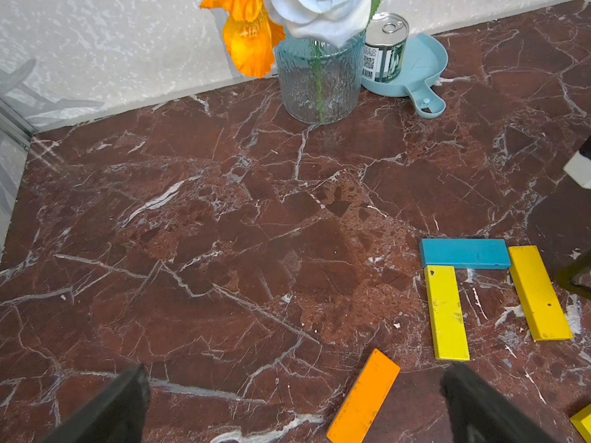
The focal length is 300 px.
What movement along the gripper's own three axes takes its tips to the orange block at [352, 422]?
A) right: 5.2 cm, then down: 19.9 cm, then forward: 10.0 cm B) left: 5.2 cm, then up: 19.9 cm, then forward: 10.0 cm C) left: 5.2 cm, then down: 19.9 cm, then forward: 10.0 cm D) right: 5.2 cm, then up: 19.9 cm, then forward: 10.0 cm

A

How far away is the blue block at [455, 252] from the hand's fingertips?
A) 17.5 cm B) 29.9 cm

B

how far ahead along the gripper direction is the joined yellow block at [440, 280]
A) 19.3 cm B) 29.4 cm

A

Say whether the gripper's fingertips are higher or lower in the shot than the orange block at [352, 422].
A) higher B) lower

A

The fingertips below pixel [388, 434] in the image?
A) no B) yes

A

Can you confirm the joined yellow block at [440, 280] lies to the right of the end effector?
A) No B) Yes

B

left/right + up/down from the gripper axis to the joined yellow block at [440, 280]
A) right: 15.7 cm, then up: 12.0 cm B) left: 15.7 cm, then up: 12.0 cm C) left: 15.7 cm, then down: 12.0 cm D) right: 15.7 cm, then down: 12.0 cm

D

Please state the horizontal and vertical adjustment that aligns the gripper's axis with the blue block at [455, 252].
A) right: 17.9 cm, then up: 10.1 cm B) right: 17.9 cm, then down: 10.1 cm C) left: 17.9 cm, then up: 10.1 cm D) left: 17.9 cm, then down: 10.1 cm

B

